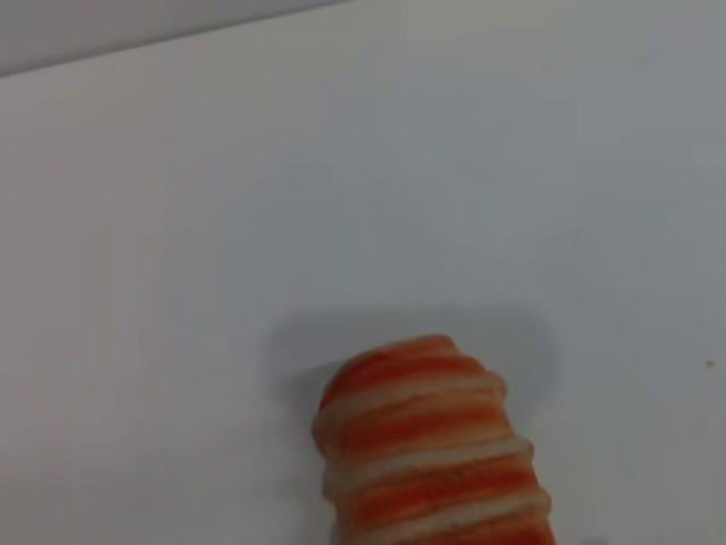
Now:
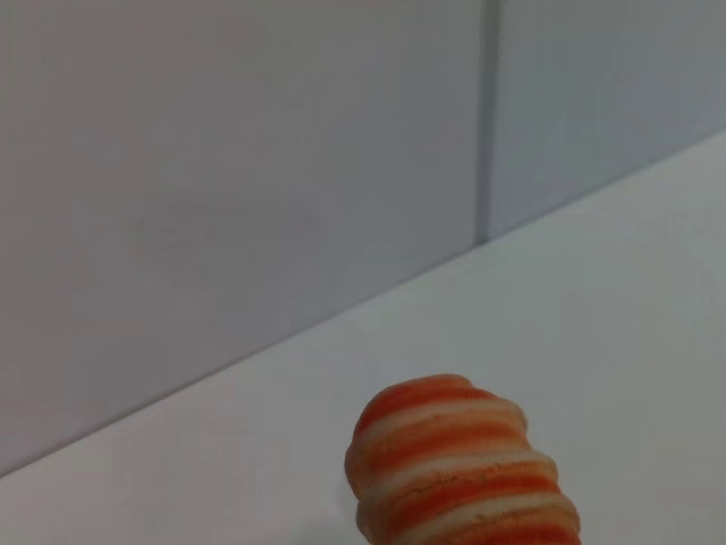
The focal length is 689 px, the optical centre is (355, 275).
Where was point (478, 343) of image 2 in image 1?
[595, 49]
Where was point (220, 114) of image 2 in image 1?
out of view
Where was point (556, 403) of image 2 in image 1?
[687, 142]
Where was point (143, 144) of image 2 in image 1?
out of view
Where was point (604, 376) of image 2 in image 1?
out of view
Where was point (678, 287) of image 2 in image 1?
out of view
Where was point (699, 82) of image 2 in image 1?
out of view
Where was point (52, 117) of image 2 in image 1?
out of view
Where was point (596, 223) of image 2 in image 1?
out of view
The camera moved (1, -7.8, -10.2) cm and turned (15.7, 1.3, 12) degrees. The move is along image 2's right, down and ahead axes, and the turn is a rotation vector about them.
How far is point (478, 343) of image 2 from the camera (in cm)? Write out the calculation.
Same point in image 1: (595, 49)
Lens distortion: small
With the camera's turn undone = (595, 49) rotated by (-15.7, -1.3, -12) degrees = (535, 205)
Shift in y = 205 - 343 = -138 px
Pixels from centre = 205 - 275 = -70 px
Depth = (focal length * move down - pixels from centre * move ahead) / shift = (689 * (-7.8) - (-70) * (-10.2)) / (-138) = (-5374.2 - 714) / (-138) = -6088.2 / (-138) = 44.1 cm
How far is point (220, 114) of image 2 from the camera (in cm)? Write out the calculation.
Same point in image 1: out of view, so can't triangulate
Depth by eye: about 31.6 cm
